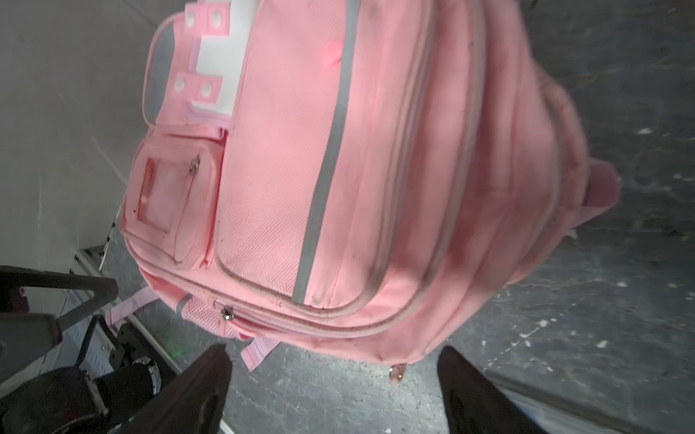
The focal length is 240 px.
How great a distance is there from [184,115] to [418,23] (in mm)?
226

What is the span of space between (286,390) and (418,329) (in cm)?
20.3

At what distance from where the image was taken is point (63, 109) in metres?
0.40

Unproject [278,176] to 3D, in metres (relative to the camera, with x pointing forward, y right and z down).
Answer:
(0.177, -0.041, -0.027)

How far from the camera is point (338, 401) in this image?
0.852 feet

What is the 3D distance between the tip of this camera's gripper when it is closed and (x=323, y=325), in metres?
0.07

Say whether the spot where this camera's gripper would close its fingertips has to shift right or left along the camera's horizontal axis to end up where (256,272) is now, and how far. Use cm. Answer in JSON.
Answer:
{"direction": "left", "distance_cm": 5.6}

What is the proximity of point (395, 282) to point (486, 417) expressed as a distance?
0.09 metres

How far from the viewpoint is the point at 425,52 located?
0.13 m

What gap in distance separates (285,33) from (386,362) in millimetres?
239

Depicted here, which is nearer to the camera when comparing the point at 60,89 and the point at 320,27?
the point at 320,27

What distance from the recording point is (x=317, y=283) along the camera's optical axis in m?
0.16

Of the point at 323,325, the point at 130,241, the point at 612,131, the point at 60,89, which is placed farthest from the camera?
the point at 60,89

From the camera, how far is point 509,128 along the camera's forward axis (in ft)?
0.47

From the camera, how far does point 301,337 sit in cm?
18.6

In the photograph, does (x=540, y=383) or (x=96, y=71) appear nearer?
(x=540, y=383)

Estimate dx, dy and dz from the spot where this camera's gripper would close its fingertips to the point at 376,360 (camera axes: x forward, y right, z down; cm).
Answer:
(8.0, 3.1, 4.6)

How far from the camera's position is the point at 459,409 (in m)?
0.08

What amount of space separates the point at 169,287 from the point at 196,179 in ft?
0.35

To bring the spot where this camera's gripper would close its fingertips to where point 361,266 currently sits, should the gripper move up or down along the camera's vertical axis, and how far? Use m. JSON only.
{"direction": "up", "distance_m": 0.022}

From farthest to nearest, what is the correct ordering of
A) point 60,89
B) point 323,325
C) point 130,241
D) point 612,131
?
point 60,89
point 130,241
point 612,131
point 323,325

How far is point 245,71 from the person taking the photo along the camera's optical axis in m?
0.20

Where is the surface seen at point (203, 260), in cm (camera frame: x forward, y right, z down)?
(21.4, -11.6, 3.6)

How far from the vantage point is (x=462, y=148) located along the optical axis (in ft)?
0.45

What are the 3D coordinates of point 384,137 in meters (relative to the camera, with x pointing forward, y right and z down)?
(0.142, 0.029, -0.043)

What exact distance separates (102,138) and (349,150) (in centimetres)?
54.5

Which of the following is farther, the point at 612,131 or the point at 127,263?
the point at 127,263
